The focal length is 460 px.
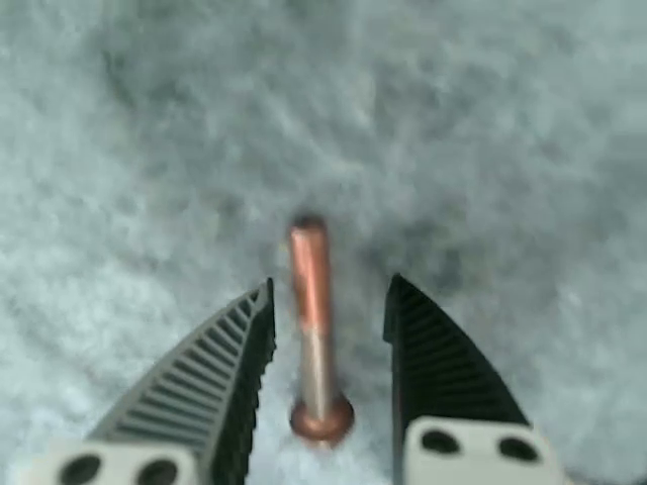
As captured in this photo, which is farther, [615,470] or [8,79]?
[615,470]

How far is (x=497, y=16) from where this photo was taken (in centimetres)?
9.4

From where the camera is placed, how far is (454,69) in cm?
10.2

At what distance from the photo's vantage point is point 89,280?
0.126 metres

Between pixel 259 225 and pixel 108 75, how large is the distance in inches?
1.92

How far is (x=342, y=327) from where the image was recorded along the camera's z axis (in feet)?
0.453

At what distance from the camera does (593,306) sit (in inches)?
5.32

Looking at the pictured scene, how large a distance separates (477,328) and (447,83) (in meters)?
0.076

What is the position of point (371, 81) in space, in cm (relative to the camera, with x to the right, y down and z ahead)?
(1.1, -3.7, 10.3)

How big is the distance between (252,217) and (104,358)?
2.50 inches

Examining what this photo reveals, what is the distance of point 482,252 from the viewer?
0.416 ft

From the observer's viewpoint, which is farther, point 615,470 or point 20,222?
point 615,470

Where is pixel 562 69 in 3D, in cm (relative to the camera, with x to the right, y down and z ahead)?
(5.2, -3.8, 9.9)

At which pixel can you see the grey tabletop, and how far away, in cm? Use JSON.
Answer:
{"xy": [485, 121], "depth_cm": 10.8}

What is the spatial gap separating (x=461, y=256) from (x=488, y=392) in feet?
0.152

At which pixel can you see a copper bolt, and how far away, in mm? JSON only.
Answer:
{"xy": [314, 323], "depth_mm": 129}

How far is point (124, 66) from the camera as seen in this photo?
0.101m

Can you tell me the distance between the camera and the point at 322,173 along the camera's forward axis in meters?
0.114
